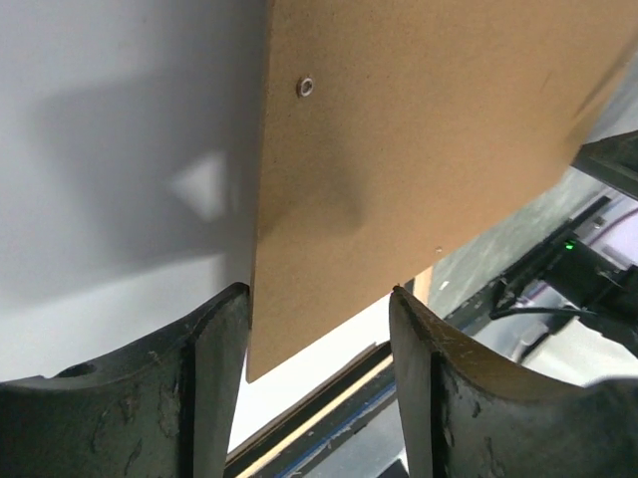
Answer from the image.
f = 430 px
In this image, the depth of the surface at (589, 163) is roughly 32.4 centimetres.
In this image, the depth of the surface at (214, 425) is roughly 10.6 centimetres.
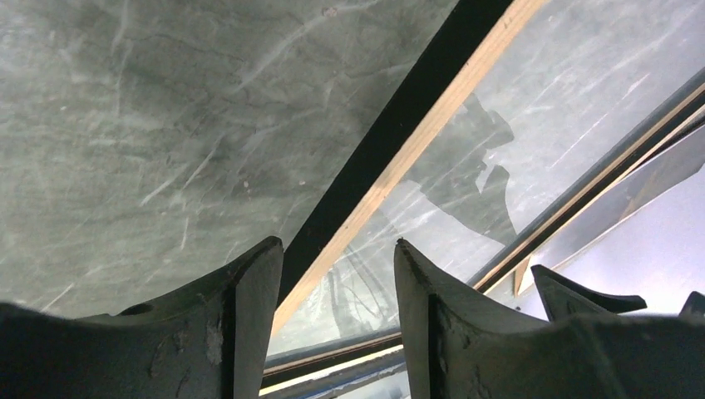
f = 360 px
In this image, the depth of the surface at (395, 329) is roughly 44.7 centimetres.
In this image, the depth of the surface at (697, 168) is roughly 62.4 centimetres.
